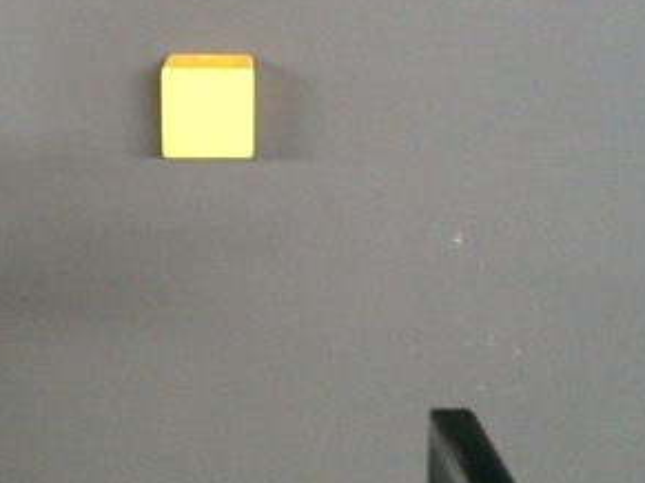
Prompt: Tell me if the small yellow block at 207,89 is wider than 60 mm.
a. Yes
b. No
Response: b

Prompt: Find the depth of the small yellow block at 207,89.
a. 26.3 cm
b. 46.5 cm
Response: b

